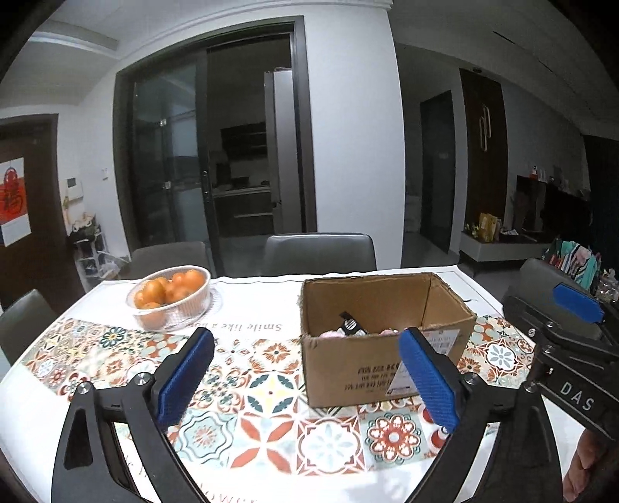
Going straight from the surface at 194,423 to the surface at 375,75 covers 176.0 cm.
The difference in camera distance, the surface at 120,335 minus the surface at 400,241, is -107.5 cm.
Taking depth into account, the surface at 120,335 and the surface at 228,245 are 283.5 cm apart.
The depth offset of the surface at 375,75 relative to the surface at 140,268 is 34.6 cm.
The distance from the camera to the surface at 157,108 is 125.4 cm.
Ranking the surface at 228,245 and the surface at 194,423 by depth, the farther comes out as the surface at 228,245.
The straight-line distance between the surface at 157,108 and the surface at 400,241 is 207.6 cm.
